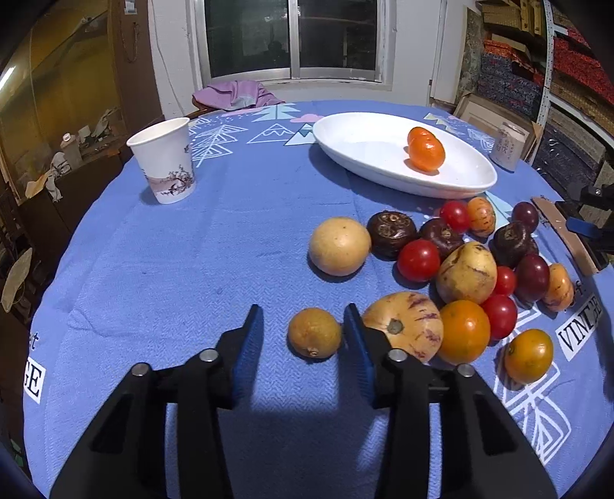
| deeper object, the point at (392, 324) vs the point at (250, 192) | the point at (250, 192) |
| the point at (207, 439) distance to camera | 42 mm |
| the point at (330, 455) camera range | 84 mm |
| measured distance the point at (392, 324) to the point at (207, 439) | 89 mm |
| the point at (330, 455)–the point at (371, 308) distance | 81 mm |
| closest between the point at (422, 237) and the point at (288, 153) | the point at (422, 237) |
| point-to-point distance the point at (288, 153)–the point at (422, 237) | 215 mm |
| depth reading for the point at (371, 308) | 114 mm |
